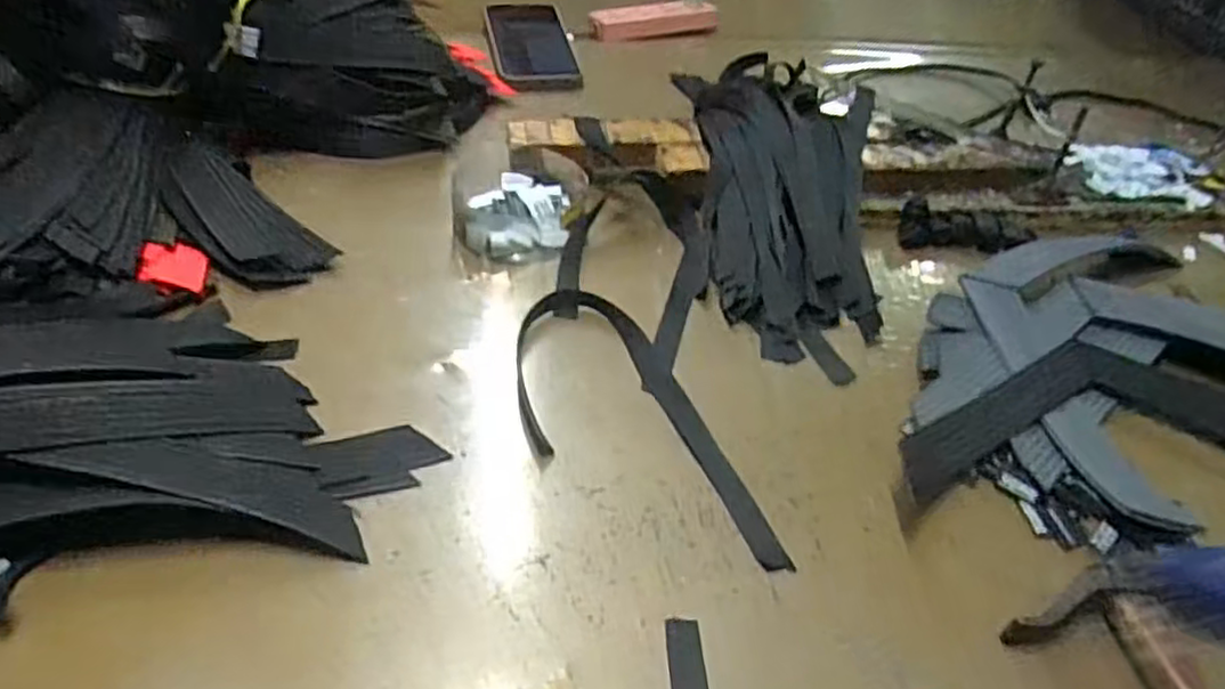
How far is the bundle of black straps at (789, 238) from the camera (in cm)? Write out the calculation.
Opposite edges: (765, 53), (829, 378)
Real size: about 25.6 cm
Apparent size = sqrt((829 - 765)^2 + (378 - 53)^2) = 331 px
Focal length: about 780 px
Distance from the camera = focal length * real size / apparent size = 780 * 25.6 / 331 = 60.3 cm
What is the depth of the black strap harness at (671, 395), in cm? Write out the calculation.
Opposite edges: (656, 172), (763, 568)
Real size: about 26.0 cm
Apparent size = sqrt((763 - 656)^2 + (568 - 172)^2) = 410 px
Distance from the camera = focal length * real size / apparent size = 780 * 26.0 / 410 = 49.5 cm
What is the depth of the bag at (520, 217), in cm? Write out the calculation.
Opposite edges: (456, 215), (564, 215)
Real size: about 8.1 cm
Apparent size = 564 - 456 = 108 px
Distance from the camera = focal length * real size / apparent size = 780 * 8.1 / 108 = 58.5 cm
